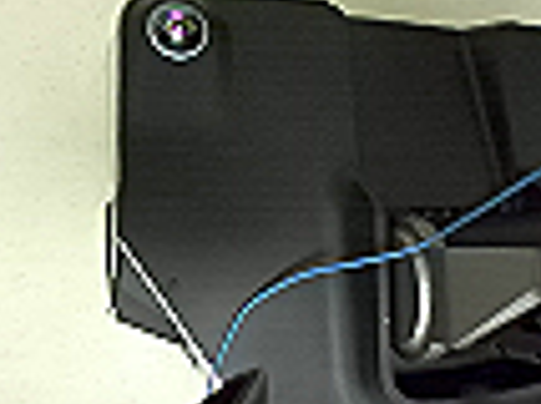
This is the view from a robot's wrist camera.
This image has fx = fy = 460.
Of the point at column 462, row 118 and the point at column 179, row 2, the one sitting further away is the point at column 462, row 118.
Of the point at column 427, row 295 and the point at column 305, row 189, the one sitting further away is the point at column 305, row 189.
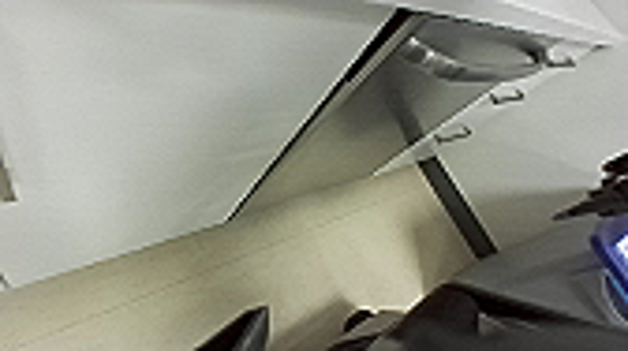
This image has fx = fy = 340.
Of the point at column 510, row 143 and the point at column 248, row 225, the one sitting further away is the point at column 510, row 143.
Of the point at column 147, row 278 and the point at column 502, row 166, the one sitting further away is the point at column 502, row 166.
